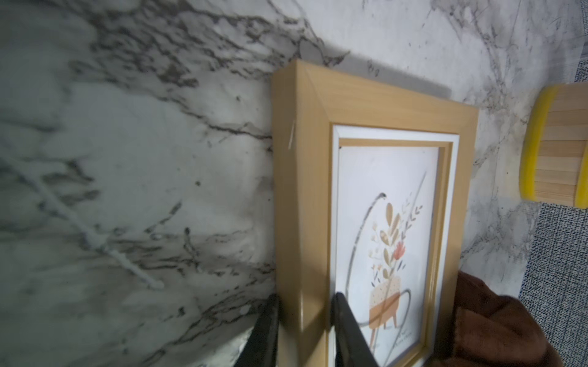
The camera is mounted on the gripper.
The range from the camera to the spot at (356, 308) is 4.3 in.
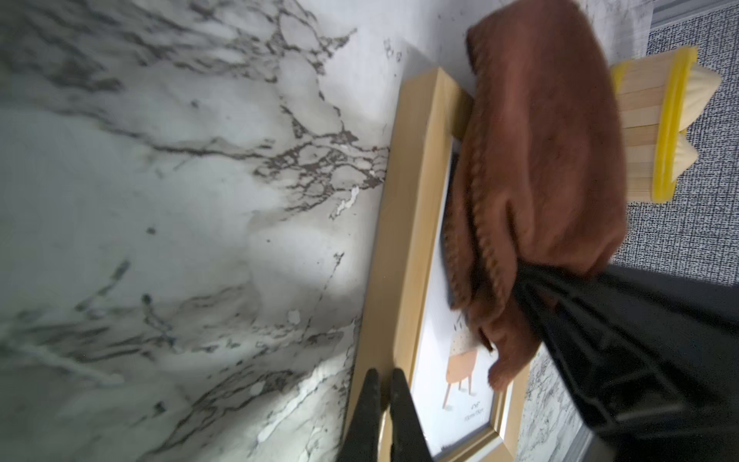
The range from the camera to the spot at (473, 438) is 6.1 in.
